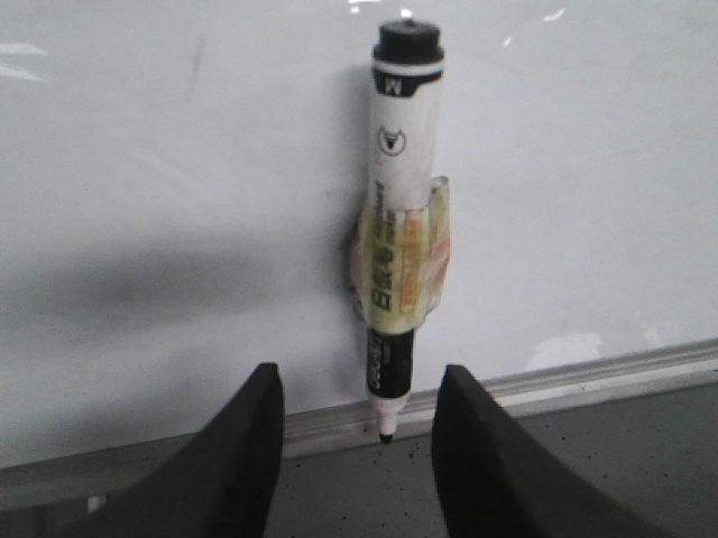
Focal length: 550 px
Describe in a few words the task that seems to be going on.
Picking up a marker

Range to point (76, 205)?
6.0 inches

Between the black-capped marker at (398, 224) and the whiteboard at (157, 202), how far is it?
2.7 inches

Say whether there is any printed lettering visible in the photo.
Yes, there is printed lettering on the marker.

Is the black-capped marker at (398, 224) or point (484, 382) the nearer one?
the black-capped marker at (398, 224)

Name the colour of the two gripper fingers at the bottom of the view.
Black

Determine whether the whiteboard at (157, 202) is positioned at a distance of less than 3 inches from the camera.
no

